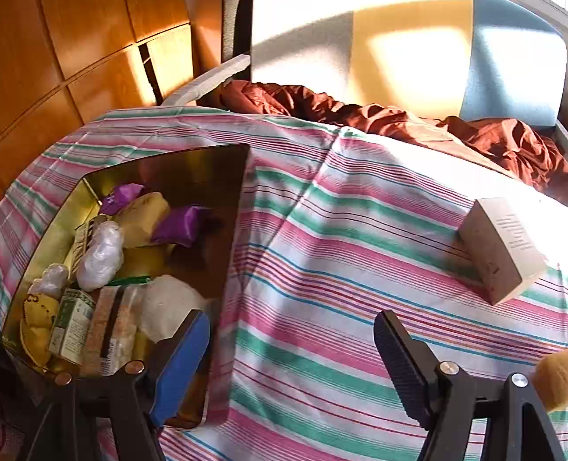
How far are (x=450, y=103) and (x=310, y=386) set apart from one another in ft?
2.867

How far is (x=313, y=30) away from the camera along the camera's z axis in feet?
2.333

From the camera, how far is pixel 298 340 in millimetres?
198

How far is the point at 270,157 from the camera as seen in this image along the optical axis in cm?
35.2

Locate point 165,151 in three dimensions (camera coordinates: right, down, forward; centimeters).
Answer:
(-20.1, -13.5, 41.1)

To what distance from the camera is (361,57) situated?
70.5 centimetres

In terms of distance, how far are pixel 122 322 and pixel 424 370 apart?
0.222 m

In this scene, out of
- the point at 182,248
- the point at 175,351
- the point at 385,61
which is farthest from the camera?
the point at 385,61

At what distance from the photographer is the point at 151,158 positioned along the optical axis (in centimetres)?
31.0

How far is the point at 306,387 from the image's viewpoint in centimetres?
17.2

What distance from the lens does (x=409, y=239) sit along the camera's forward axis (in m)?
0.252

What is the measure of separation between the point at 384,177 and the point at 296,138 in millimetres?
144

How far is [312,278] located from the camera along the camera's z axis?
0.239 m

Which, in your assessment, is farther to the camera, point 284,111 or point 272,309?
point 284,111

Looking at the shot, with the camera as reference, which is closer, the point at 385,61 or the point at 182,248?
the point at 182,248

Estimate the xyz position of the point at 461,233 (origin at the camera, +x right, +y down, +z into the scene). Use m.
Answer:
(0.194, 0.002, 0.248)

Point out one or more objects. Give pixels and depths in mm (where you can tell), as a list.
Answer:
- tin [235, 178]
- small beige box [500, 248]: 186 mm

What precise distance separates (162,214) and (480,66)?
0.912 m
